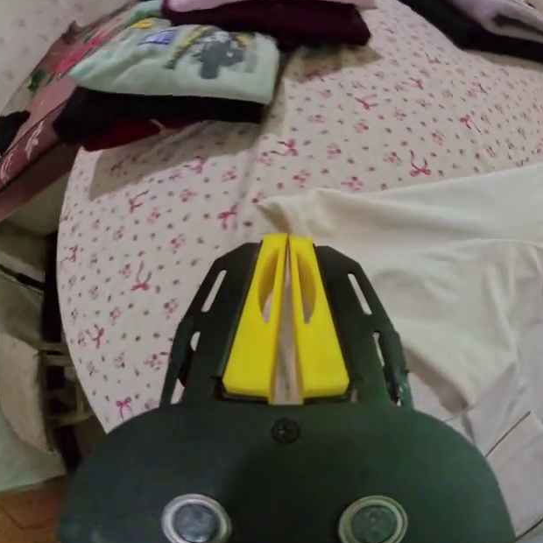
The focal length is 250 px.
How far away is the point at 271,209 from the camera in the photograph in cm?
20.7

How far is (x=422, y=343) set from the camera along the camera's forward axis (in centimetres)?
16.6

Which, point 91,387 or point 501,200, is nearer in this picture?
point 501,200

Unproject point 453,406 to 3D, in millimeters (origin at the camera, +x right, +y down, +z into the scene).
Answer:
(146, 118, 154)

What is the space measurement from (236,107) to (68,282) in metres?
0.305

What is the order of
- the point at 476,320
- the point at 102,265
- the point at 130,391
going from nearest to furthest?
1. the point at 476,320
2. the point at 130,391
3. the point at 102,265

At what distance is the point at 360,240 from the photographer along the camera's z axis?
0.627ft

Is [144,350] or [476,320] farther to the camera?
[144,350]

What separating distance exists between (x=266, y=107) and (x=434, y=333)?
28.9 cm

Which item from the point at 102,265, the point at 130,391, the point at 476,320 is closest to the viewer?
the point at 476,320

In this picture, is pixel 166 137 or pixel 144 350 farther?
pixel 166 137

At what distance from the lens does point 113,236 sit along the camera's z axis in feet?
0.862

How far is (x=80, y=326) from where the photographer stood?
0.247m

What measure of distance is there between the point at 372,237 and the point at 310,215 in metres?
0.055

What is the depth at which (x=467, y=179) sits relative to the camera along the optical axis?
186mm

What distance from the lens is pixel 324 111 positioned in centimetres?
23.8

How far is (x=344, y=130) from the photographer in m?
0.228

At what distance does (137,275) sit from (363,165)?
0.257 metres

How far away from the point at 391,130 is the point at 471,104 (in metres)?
0.140

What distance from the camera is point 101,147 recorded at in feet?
0.842

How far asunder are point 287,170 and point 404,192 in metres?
0.116

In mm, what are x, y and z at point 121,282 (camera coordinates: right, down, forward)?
(-165, 16, 245)

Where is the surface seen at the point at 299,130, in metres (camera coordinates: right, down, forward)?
(0.030, -0.154, 0.239)
